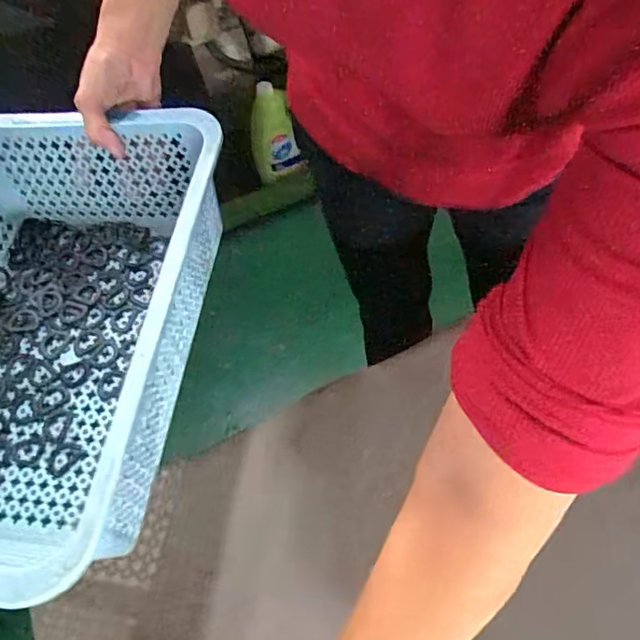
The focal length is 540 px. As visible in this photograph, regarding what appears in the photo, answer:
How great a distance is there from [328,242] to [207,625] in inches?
47.24

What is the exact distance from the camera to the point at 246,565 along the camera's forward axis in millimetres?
459

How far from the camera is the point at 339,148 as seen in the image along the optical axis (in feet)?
1.827

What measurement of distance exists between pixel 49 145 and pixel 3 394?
239mm

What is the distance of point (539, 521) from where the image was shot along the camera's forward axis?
0.248 metres

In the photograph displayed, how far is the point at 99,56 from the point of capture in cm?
46.6

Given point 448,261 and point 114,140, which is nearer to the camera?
point 114,140

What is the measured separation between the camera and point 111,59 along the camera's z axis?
0.465 metres

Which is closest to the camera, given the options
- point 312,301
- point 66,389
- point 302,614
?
point 302,614

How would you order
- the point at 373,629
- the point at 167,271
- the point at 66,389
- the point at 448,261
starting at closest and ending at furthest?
the point at 373,629 < the point at 167,271 < the point at 66,389 < the point at 448,261

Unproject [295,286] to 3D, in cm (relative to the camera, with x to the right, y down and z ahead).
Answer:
(-6.6, -8.9, 145.1)

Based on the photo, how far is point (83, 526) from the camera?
0.306 meters

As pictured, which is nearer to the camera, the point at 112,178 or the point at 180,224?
the point at 180,224

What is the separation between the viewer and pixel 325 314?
1.409 m

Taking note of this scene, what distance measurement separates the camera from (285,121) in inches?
57.43

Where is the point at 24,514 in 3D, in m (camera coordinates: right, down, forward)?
(-0.238, 0.157, 0.438)

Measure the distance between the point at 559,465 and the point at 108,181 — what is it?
0.487 meters

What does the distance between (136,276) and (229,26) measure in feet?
4.173

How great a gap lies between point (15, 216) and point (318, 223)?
1.009 m

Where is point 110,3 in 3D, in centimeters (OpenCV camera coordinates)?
(-17.5, -26.4, 45.3)

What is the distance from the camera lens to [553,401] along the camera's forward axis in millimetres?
200

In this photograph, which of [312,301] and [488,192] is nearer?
[488,192]

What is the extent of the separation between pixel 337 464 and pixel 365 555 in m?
0.082
